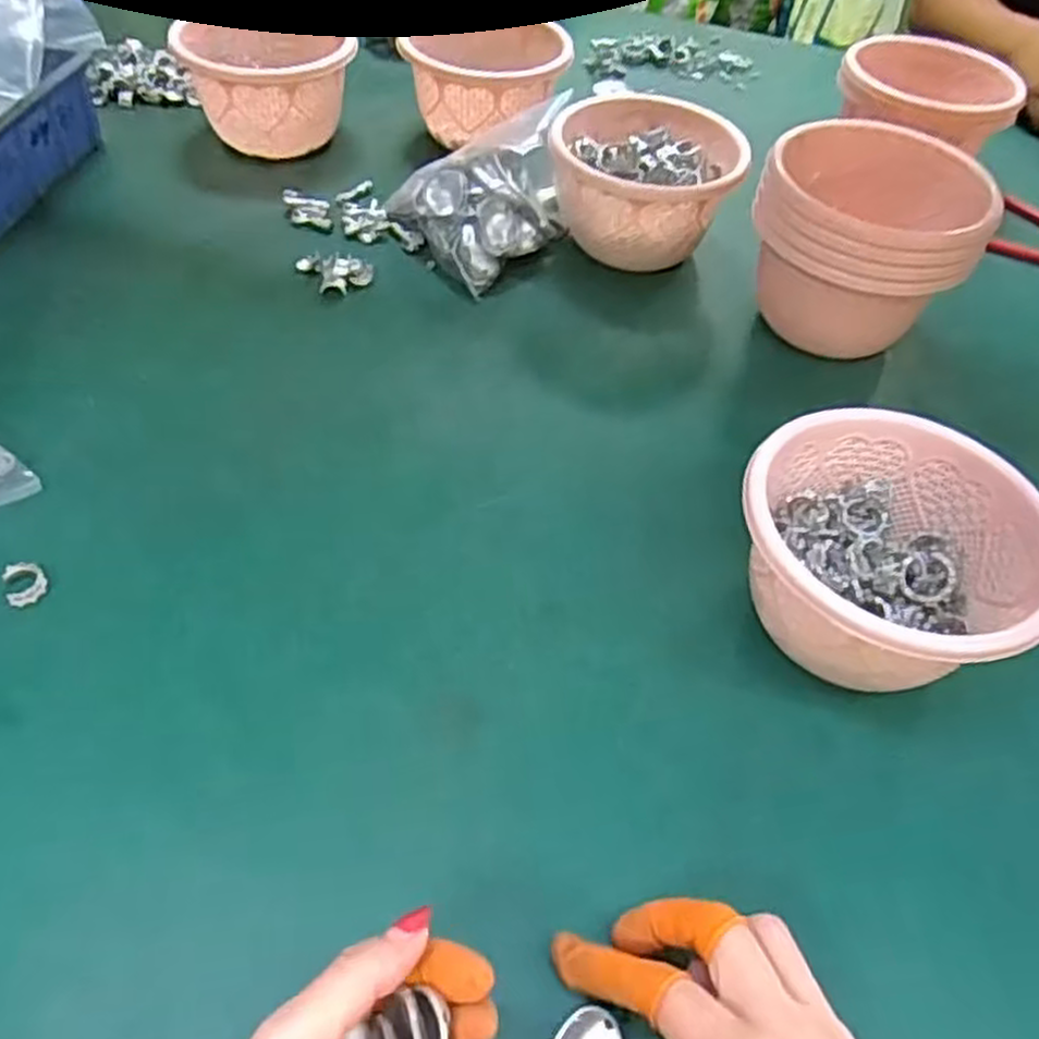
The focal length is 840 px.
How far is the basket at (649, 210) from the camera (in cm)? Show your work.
Edge pixels: (552, 163), (751, 163)
Actual span ≈ 15.8 cm
Apparent span = 751 − 552 = 199 px
Distance = focal length × actual span ÷ apparent span = 840 × 15.8 ÷ 199 = 66.7 cm
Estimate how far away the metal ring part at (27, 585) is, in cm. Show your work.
Edge pixels: (0, 579), (49, 579)
Actual span ≈ 2.6 cm
Apparent span = 49 − 0 = 49 px
Distance = focal length × actual span ÷ apparent span = 840 × 2.6 ÷ 49 = 44.6 cm
